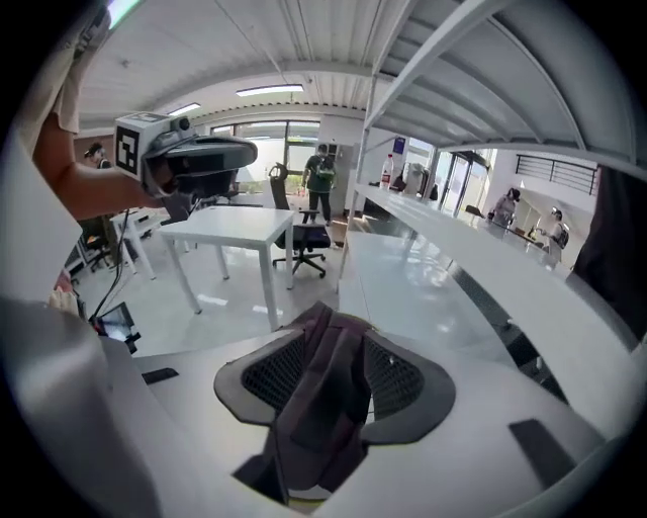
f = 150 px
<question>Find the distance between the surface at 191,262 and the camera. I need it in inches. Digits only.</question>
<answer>61.6</answer>
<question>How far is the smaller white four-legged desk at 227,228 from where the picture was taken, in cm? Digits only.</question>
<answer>72.2</answer>
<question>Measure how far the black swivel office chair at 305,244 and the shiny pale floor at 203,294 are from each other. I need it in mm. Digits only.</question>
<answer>1105</answer>
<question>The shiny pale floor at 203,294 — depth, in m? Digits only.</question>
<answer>1.190</answer>
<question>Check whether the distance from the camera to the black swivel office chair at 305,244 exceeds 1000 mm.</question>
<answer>yes</answer>
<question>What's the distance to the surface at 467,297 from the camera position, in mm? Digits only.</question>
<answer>599</answer>
